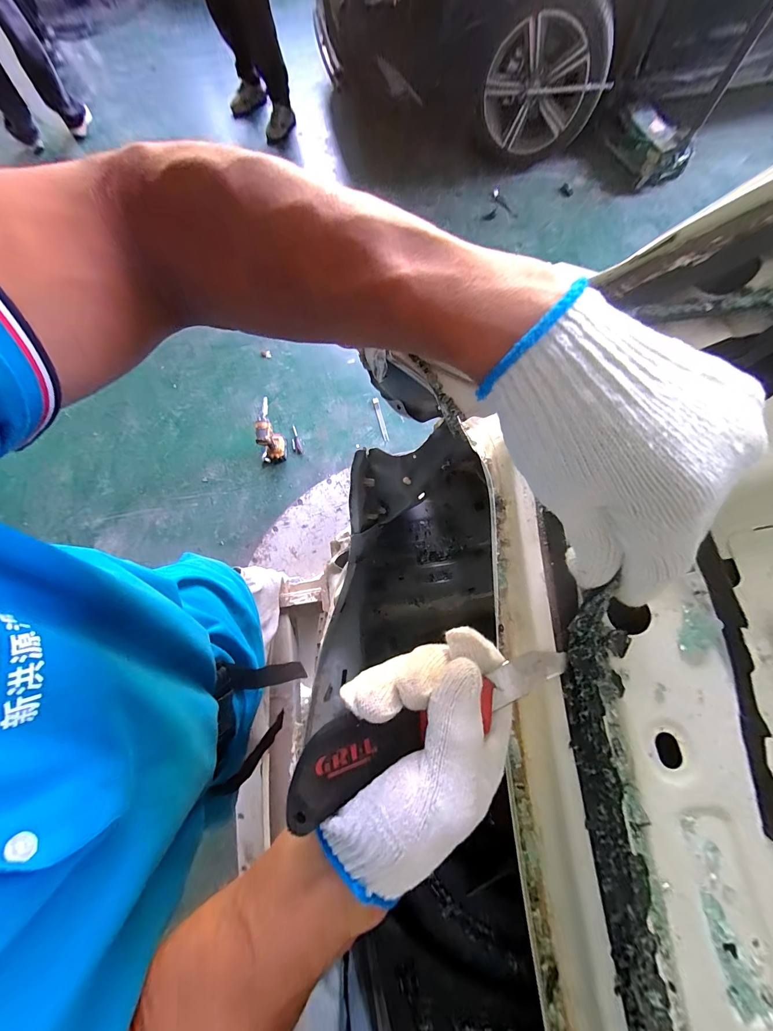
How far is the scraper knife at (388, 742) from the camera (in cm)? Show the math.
Opposite edges: (285, 810), (562, 653)
Actual size parallel to the image plane ≈ 17.8 cm
Apparent size = sqrt((562 - 285)^2 + (810 - 653)^2) = 318 px
Focal length ≈ 350 px
Depth = focal length * actual size / apparent size = 350 * 17.8 / 318 = 19.6 cm
